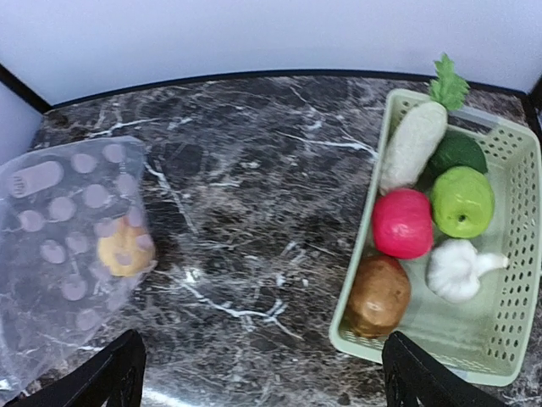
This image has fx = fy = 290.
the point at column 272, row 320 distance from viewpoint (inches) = 13.0
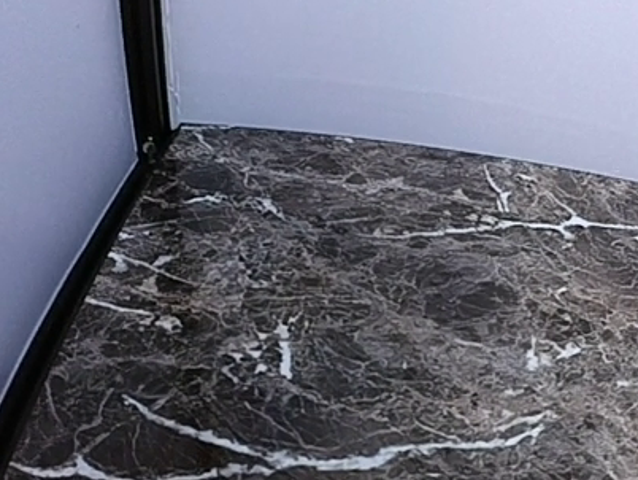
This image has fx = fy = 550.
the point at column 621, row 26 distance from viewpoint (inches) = 16.6
